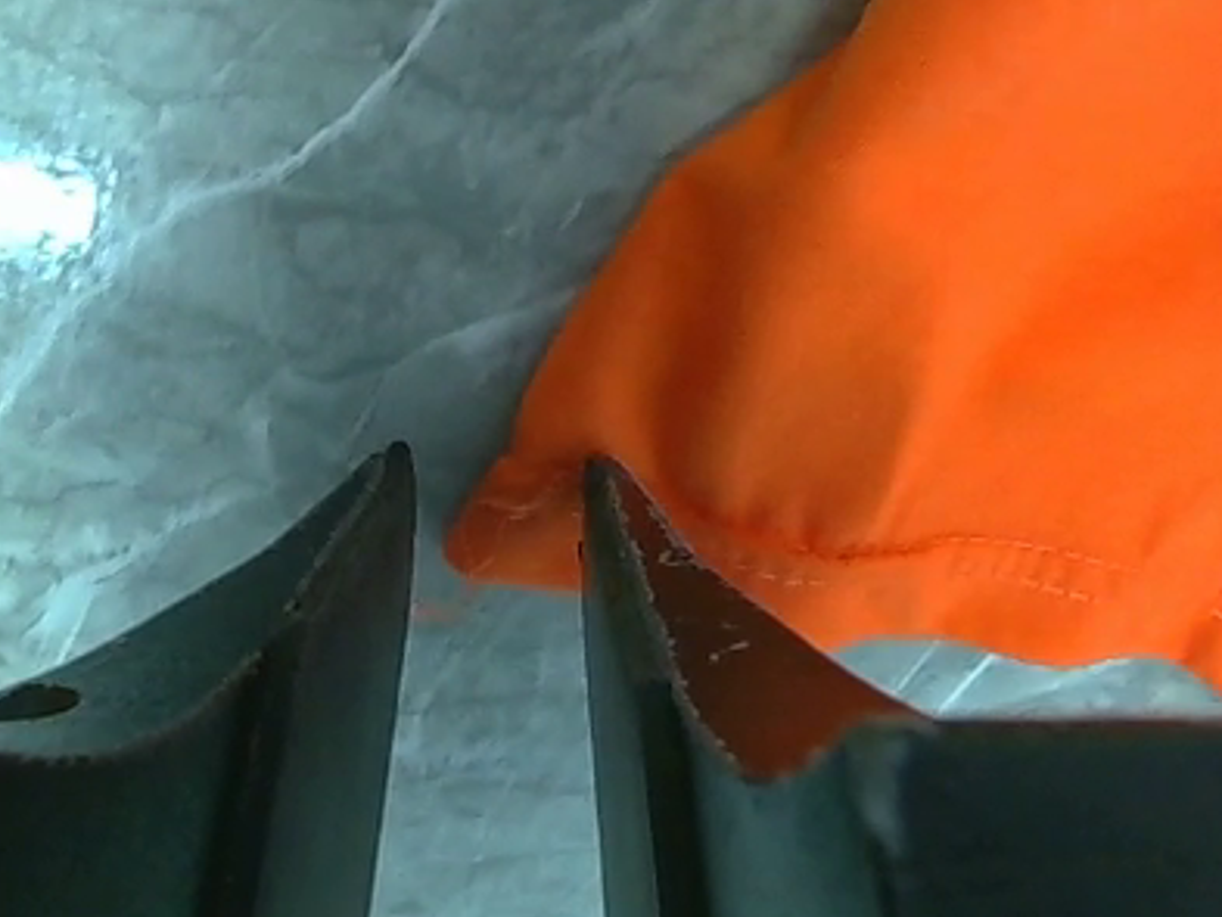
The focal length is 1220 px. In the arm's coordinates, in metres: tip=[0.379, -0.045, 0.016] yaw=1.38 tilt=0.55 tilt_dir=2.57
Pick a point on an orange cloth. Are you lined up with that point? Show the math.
Orange cloth: pixel (1096, 321)
Where the gripper would land: (488, 466)
Error right in the image ≈ 0.077 m
Error up in the image ≈ 0.018 m
Image right, in the arm's axes = (cos(yaw), sin(yaw)) = (cos(1.38), sin(1.38)) = (0.190, 0.982)
Image up, in the arm's axes = (-sin(yaw), cos(yaw)) = (-0.982, 0.190)
Move = error right * image right + error up * image up = 0.077 * (0.190, 0.982) + 0.018 * (-0.982, 0.190) = (-0.003, 0.079) m
New position = tip + move = (0.379, -0.045) + (-0.003, 0.079) = (0.376, 0.034) m
Distance to move = sqrt((-0.003)^2 + 0.079^2) = 0.079 m
Lined up (within 0.02 m)? 0.079 >= 0.02, so no
